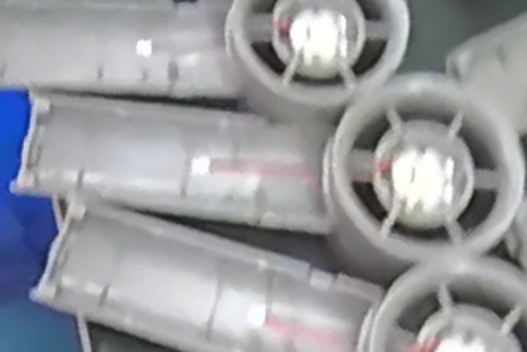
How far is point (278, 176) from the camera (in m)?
0.316
